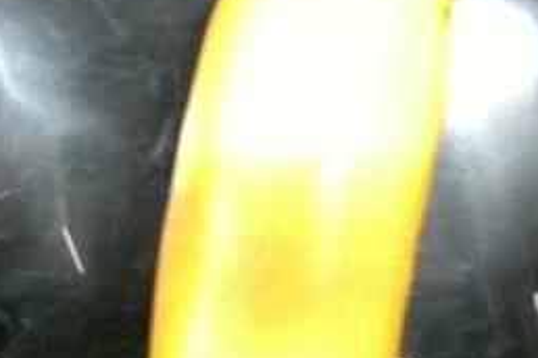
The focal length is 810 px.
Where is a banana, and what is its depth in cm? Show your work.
Position in the image: (315, 100)
Edges: (158, 282), (405, 296)
Apparent size = sqrt((405 - 158)**2 + (296 - 282)**2) = 247 px
True size ~ 3.4 cm
Distance = focal length * true size / apparent size = 810 * 3.4 / 247 = 11.1 cm
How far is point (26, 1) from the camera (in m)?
0.137
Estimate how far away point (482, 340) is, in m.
0.142
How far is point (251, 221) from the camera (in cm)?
10.5
